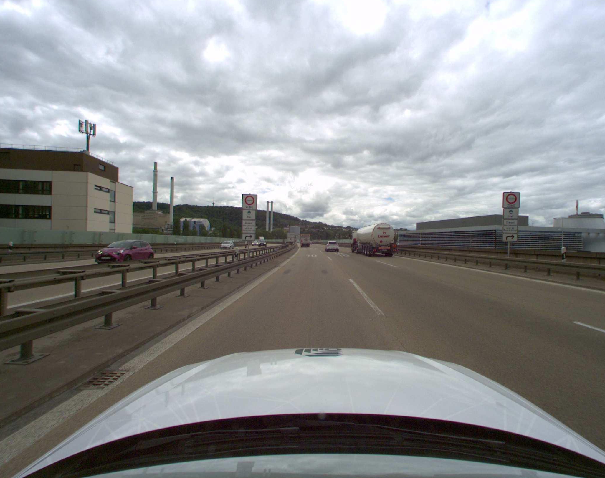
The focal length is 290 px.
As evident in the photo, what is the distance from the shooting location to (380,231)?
1068 inches

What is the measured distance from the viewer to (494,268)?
1476 cm

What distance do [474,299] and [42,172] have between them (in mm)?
64562

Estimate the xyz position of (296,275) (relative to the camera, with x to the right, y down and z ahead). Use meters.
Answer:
(-0.25, 1.68, 13.50)

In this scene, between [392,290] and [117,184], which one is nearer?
[392,290]

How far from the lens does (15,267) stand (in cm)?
1621

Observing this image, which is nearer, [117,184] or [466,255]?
[466,255]

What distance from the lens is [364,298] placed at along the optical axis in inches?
302

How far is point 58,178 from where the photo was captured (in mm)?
49450

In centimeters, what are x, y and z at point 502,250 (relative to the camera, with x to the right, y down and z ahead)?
(1137, 62, 1574)

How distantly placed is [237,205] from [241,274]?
16.1 feet

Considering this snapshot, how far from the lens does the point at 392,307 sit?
21.6ft

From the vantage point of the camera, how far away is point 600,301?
22.5 feet

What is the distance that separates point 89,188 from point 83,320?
57.8 m

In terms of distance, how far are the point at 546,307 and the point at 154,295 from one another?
8.53 m

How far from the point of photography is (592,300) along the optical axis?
6958 millimetres

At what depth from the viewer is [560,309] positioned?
19.9ft

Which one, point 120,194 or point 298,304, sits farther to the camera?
point 120,194

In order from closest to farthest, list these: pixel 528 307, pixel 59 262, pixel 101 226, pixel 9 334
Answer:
pixel 9 334 → pixel 528 307 → pixel 59 262 → pixel 101 226

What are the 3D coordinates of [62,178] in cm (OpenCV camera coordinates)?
(-3993, -996, 4949)

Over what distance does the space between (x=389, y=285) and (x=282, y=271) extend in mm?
6688

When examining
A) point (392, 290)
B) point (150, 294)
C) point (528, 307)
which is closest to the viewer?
point (150, 294)

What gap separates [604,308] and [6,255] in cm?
2608
